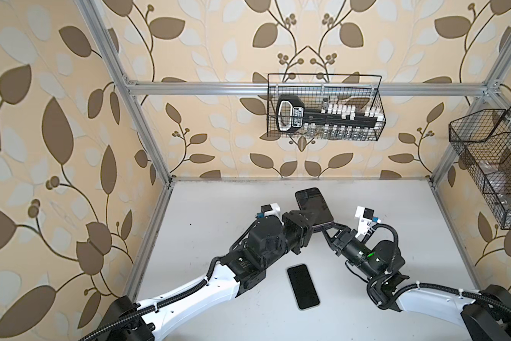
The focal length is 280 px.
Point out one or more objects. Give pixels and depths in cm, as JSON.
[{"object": "black tool in basket", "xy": [291, 116], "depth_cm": 85.3}, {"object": "phone in white case", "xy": [304, 289], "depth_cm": 90.3}]
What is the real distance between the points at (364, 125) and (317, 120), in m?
0.15
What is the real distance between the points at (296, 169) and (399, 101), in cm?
47.3
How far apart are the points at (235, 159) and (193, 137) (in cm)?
18.5
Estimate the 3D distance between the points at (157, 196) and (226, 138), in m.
0.42
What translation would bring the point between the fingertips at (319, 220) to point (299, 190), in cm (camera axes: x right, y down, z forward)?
-5.1, -8.5, 5.7
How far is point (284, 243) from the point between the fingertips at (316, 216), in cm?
14.5
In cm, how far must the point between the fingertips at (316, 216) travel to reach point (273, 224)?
19.7
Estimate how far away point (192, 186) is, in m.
1.22
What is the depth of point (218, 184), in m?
1.22
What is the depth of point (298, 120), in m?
0.86
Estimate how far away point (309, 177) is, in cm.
126.3
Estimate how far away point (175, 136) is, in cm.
110.1
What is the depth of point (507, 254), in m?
0.88
